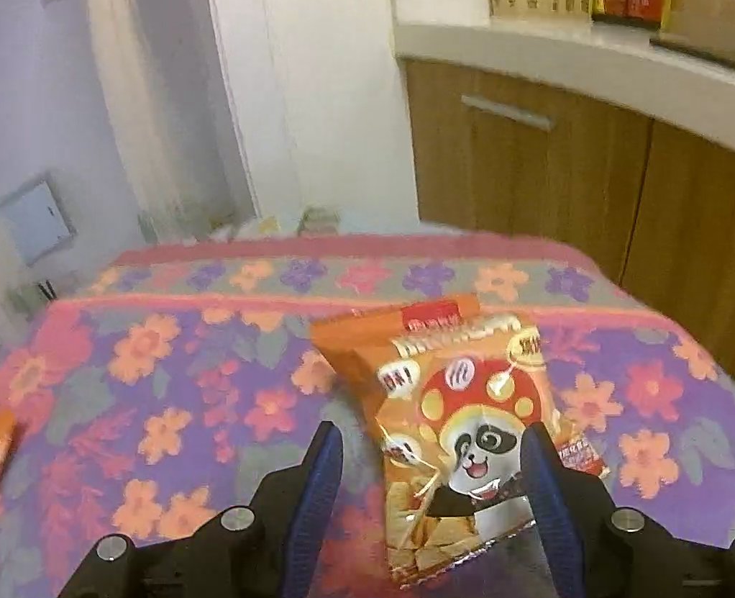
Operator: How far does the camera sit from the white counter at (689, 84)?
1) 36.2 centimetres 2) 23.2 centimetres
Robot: 2) 23.2 centimetres
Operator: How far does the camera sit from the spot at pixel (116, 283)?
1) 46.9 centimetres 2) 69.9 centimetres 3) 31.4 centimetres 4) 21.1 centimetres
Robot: 3) 31.4 centimetres
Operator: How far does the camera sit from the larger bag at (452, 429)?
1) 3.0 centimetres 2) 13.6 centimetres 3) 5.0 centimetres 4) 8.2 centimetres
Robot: 2) 13.6 centimetres
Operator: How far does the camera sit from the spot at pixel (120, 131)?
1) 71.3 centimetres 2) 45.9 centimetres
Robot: 1) 71.3 centimetres
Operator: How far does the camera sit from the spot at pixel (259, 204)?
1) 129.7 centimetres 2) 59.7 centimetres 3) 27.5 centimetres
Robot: 2) 59.7 centimetres
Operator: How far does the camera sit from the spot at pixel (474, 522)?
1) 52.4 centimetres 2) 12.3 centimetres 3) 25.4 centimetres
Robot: 2) 12.3 centimetres
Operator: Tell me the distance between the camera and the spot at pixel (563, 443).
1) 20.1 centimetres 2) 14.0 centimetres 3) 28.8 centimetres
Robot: 2) 14.0 centimetres
